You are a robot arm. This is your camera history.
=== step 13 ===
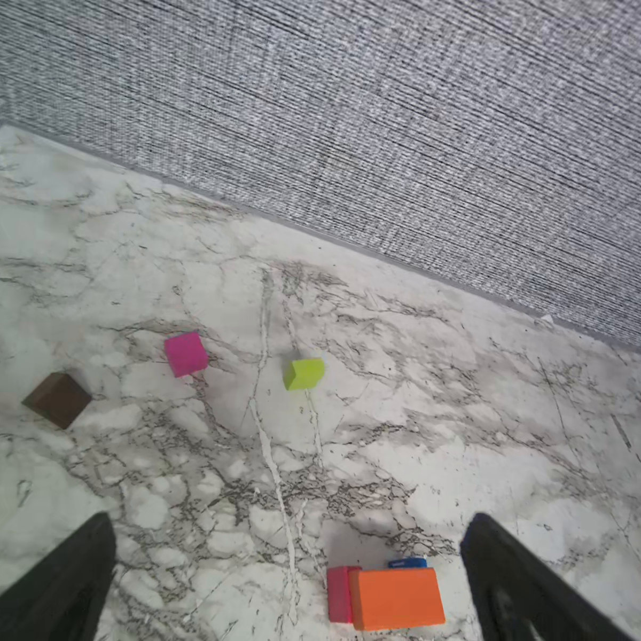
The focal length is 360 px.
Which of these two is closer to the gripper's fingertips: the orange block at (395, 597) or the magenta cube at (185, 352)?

orange block

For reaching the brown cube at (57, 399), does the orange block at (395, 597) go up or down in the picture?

up

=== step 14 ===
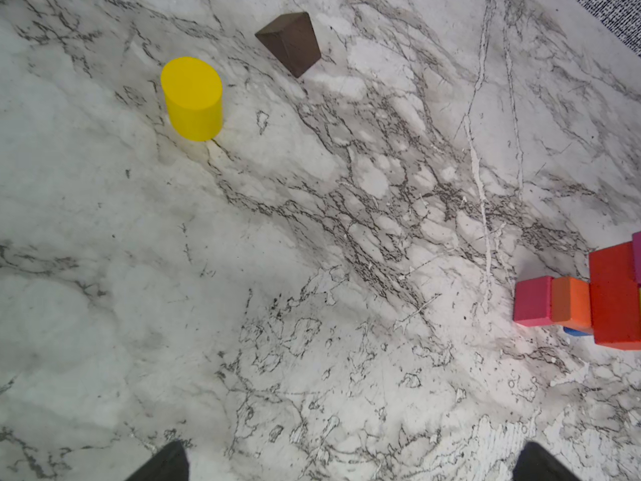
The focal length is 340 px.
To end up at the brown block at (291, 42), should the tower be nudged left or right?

left

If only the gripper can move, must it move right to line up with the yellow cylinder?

no

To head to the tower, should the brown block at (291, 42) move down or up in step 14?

down

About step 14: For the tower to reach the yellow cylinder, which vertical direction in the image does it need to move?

up

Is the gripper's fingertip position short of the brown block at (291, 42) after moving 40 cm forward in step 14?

no

